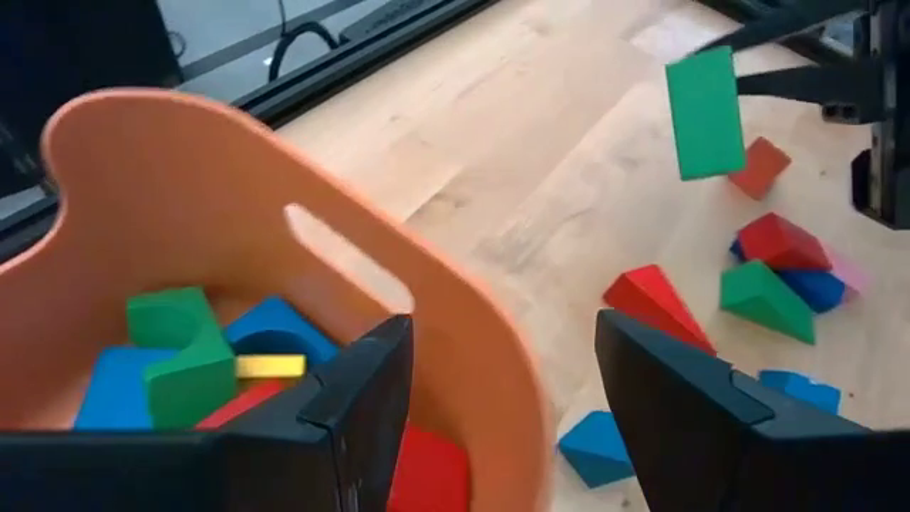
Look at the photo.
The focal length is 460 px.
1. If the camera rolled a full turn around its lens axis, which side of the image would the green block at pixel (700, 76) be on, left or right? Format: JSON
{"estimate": "right"}
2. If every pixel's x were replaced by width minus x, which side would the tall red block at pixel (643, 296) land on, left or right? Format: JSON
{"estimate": "left"}
